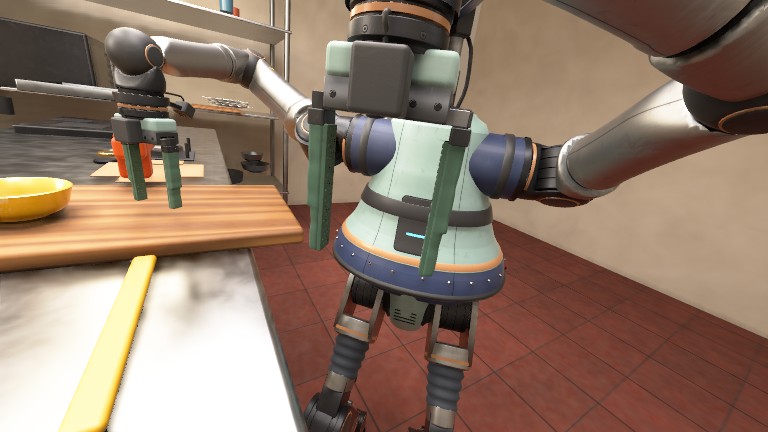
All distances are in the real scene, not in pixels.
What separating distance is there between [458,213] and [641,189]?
3.074m

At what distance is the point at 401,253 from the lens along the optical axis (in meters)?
0.510

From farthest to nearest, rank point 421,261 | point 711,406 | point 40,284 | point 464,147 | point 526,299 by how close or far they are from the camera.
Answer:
1. point 526,299
2. point 711,406
3. point 40,284
4. point 421,261
5. point 464,147

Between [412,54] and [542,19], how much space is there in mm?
4173

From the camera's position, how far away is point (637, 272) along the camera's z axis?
8.658ft

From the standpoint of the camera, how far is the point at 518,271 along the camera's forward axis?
2.538 metres

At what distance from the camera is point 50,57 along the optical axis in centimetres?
167.4

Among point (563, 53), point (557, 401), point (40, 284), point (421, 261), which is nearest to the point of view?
point (421, 261)

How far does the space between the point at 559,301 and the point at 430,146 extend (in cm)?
224.7

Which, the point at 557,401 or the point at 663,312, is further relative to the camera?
the point at 663,312

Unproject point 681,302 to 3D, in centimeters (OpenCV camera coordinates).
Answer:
(254.3, 73.9, 238.6)

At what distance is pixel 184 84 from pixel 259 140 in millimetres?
766

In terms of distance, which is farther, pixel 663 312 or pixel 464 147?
pixel 663 312

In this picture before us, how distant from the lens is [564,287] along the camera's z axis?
2369 mm

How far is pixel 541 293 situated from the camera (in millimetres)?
2228

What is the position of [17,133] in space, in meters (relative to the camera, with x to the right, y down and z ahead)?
(-1.484, -0.334, 1.130)

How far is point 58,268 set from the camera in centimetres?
38.2

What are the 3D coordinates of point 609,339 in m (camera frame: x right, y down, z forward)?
(1.454, 0.796, 1.800)

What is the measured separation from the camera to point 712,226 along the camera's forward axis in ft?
7.293

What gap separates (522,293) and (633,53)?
2.445 m

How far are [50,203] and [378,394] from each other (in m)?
1.245

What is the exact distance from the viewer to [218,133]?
2790 mm
